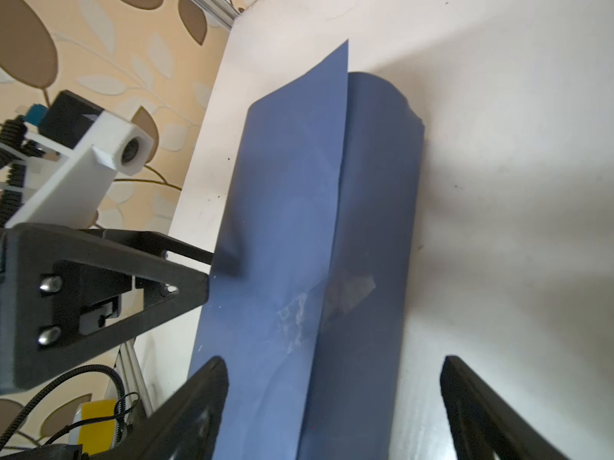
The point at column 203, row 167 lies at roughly 514 millimeters from the camera.
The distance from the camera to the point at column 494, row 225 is 132 millimeters.
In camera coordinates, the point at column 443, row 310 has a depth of 144 millimeters.
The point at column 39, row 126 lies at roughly 182 millimeters from the camera.
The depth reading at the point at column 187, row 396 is 80 millimeters.
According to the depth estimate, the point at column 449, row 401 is 79 millimeters from the camera.
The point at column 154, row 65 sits 578 millimeters from the camera.
